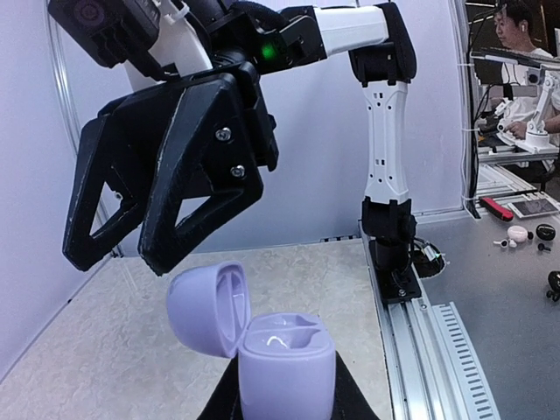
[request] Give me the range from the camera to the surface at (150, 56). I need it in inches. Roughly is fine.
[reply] 5 inches.
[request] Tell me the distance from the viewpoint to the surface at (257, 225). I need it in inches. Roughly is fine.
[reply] It's about 32 inches away.
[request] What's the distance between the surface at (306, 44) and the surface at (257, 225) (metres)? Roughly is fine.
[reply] roughly 0.60 metres
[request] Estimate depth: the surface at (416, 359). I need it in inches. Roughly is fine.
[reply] About 14 inches from the camera.
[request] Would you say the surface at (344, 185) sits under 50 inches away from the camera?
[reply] yes
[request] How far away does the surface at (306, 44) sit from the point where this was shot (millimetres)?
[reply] The depth is 232 millimetres.
